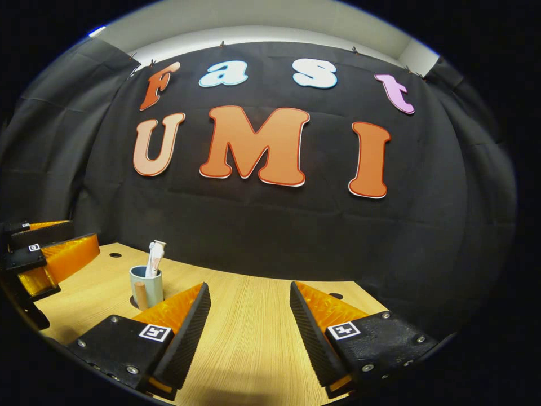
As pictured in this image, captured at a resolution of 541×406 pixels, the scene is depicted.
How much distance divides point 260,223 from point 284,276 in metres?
0.183

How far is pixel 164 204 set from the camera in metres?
0.467

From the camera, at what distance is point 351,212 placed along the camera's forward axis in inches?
16.03

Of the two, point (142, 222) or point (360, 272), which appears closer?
point (360, 272)

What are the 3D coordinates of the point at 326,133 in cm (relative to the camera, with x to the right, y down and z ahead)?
(14.0, -19.0, 39.4)

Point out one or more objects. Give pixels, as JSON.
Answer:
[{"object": "cup", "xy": [147, 286]}, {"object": "toothpaste", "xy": [155, 258]}]

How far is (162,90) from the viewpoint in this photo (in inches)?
17.63

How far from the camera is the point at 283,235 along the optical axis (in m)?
0.437

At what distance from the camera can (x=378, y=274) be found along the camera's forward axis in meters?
0.415

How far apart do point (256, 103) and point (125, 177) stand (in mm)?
516

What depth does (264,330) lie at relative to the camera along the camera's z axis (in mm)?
227

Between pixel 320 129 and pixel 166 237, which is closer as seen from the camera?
pixel 320 129

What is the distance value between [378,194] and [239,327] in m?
0.441

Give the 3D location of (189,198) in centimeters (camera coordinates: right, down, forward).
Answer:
(-21.9, -1.6, 45.6)

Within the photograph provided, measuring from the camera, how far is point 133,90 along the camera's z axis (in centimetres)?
46.9

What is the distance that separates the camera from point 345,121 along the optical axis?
389mm

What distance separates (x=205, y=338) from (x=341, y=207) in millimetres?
407
